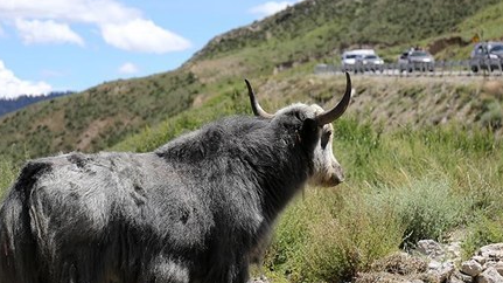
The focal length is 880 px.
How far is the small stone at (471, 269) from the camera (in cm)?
1048.4
